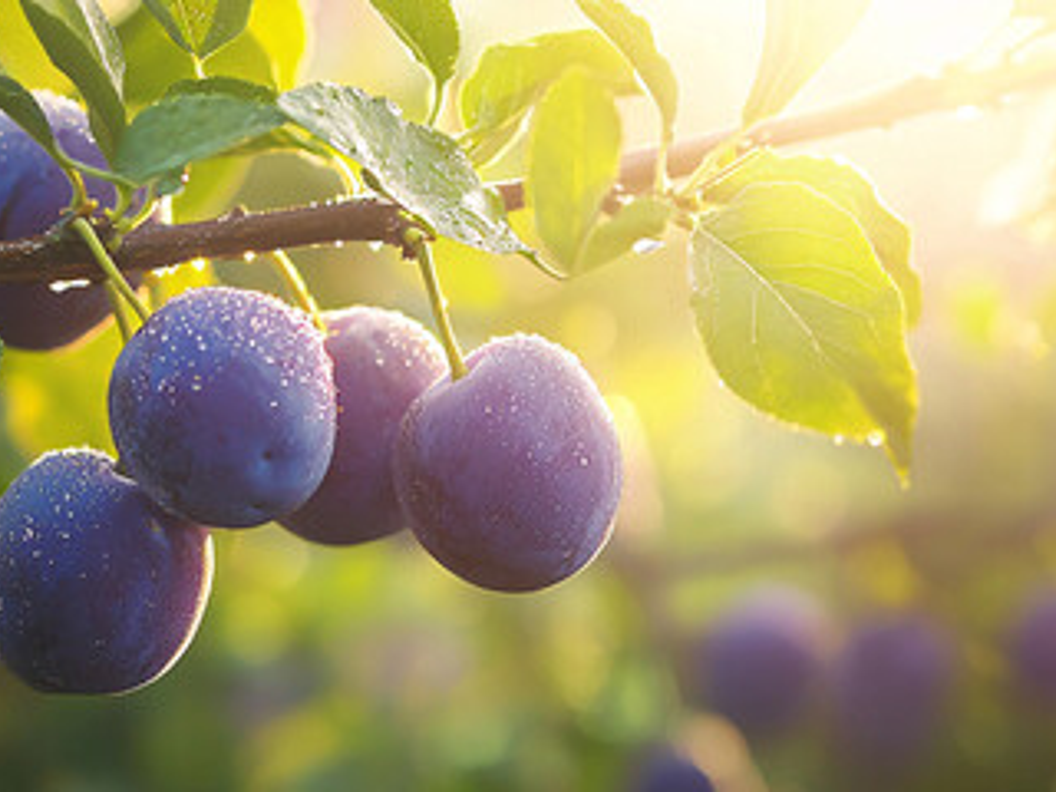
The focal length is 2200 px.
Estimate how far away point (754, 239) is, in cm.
41.6
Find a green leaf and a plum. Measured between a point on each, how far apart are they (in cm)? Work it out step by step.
Green leaf: at (803, 315), depth: about 42.2 cm
Plum: at (509, 466), depth: about 42.0 cm
Gap in the image plane: about 6.3 cm
Depth gap = 42.2 - 42.0 = 0.2 cm
Straight-line distance = sqrt(gap in the image plane^2 + depth gap^2) = sqrt(6.3^2 + 0.2^2) = 6.3 cm
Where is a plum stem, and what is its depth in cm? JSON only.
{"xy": [437, 298], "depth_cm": 41.9}
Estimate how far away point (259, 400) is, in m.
0.400
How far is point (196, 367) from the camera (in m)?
0.398
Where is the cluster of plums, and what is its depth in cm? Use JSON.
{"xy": [288, 466], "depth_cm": 40.4}
